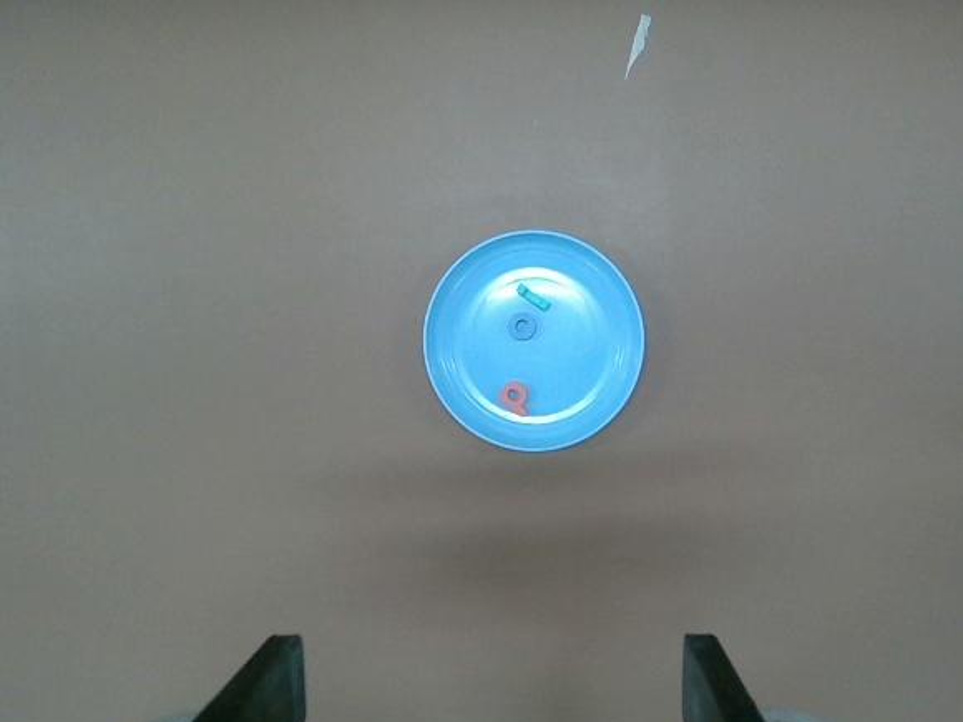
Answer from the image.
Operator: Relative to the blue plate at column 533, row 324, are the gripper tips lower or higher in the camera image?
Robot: lower
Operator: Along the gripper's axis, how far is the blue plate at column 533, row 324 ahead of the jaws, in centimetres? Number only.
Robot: 43.4
